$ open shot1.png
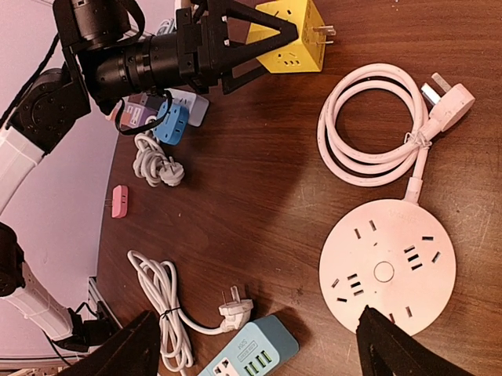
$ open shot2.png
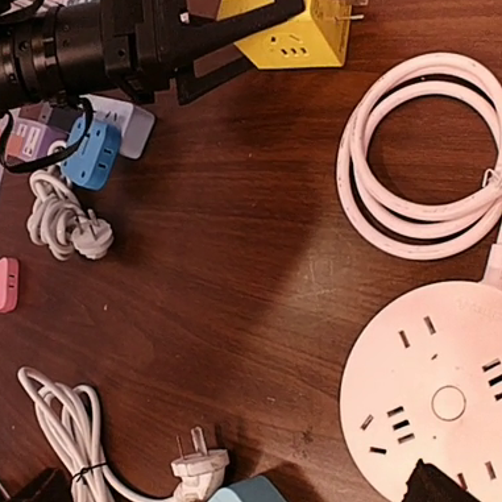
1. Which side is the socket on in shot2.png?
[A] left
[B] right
[B] right
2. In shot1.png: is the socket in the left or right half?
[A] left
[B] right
[B] right
